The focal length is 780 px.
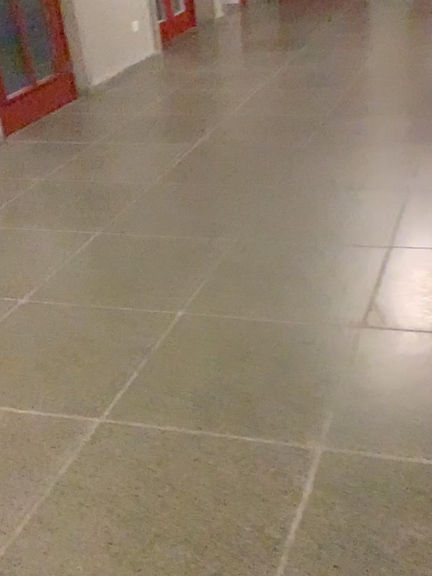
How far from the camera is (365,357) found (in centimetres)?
255

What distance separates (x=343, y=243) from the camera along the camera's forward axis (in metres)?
3.34

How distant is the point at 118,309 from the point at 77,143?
2.29m

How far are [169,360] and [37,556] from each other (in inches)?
35.1

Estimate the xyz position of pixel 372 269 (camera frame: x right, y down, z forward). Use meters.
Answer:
(0.62, -0.08, 3.10)

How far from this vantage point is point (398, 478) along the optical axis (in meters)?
2.02

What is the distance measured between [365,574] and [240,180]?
8.86 feet

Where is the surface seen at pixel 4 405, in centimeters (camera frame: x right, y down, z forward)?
(-68, 38, 254)

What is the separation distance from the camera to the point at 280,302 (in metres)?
2.95

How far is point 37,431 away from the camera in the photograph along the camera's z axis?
94.2 inches

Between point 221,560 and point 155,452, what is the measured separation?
462 mm

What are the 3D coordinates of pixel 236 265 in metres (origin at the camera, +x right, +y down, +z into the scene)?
(0.09, -0.10, 3.27)

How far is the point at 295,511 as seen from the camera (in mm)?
1959

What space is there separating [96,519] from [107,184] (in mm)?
2611

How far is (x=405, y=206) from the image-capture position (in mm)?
3618

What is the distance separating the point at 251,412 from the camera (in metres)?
2.36

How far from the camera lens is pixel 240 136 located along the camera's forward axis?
4.82m
